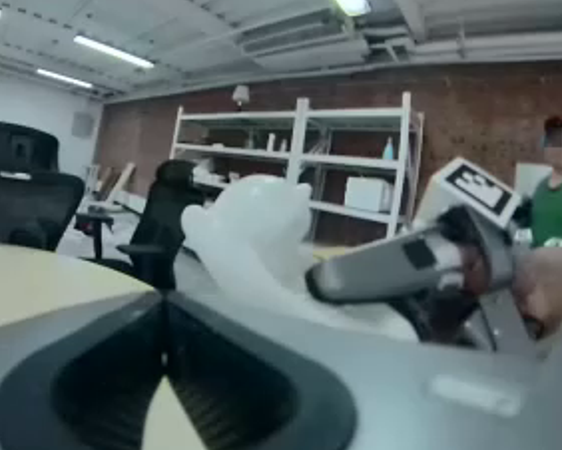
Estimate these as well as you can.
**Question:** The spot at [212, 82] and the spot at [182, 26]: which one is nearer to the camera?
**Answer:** The spot at [182, 26]

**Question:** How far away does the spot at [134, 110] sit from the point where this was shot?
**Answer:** About 4.46 metres

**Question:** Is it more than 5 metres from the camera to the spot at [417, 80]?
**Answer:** No

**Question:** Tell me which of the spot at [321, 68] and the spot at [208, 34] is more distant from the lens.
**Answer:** The spot at [321, 68]

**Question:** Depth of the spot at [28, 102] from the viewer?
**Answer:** About 3.50 metres

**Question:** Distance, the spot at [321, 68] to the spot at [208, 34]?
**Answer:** About 1.48 metres

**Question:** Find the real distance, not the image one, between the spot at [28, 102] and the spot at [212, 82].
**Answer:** About 3.27 metres

